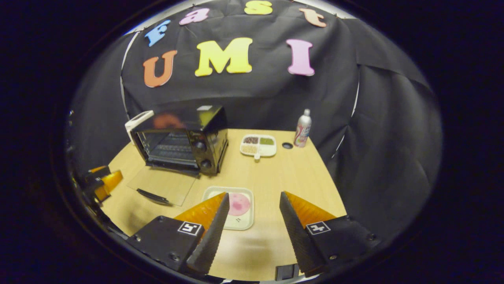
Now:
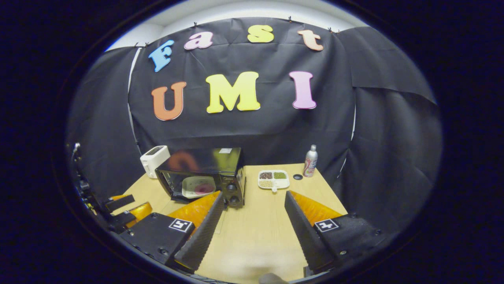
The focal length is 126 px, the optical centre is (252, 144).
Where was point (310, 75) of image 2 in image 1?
[309, 44]
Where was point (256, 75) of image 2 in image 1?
[249, 40]
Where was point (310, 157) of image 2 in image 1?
[303, 123]
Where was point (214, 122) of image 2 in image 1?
[202, 85]
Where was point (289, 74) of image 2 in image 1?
[287, 41]
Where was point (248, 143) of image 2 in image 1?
[236, 106]
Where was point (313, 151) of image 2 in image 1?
[306, 116]
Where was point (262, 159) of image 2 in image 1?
[250, 123]
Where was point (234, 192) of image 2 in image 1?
[202, 152]
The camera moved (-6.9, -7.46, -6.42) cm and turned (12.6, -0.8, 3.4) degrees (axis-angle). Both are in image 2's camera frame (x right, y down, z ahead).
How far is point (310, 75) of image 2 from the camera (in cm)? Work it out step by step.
Match in image 1: (309, 44)
Lens distortion: too large to triangulate
Depth ≈ 65.4 cm
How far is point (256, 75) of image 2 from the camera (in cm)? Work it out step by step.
Match in image 1: (249, 40)
Lens distortion: too large to triangulate
Depth ≈ 68.4 cm
